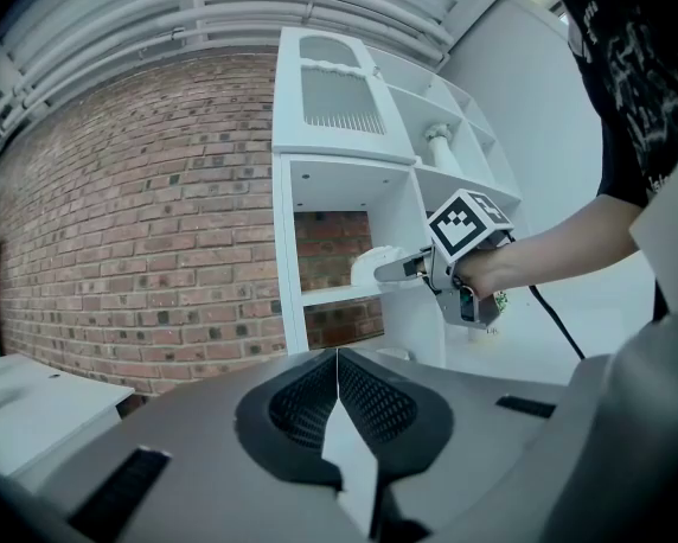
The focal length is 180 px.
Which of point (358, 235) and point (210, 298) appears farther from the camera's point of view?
point (358, 235)

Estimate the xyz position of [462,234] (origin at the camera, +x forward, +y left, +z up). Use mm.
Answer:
(175, -138, 40)

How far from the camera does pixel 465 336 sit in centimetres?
53.6

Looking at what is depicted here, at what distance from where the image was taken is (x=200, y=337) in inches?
17.72

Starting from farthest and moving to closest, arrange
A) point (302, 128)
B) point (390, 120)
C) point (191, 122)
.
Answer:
point (191, 122), point (390, 120), point (302, 128)

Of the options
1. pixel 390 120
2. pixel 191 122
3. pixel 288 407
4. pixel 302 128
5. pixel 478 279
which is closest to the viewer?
pixel 288 407

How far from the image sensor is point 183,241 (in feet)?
1.483

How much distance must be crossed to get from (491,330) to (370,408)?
63.7cm

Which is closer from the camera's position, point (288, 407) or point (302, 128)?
point (288, 407)

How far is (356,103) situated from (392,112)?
9.5 cm

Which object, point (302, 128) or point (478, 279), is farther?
point (302, 128)

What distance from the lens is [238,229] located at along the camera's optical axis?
51.3cm

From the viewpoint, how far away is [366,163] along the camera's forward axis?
0.316m

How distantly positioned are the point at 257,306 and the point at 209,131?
0.703 m

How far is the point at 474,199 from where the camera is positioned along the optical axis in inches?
6.62

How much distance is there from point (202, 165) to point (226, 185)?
0.139 meters

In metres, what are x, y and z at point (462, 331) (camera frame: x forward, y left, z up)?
(0.548, -0.435, -0.215)

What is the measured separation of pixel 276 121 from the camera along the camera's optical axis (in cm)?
25.5

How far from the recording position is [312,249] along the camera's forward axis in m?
0.579

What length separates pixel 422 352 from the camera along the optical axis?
37.5 centimetres

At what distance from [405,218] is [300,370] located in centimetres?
38.9

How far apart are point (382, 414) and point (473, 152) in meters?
0.822

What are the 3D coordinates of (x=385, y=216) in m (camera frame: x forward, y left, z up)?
(0.461, -0.127, 0.148)
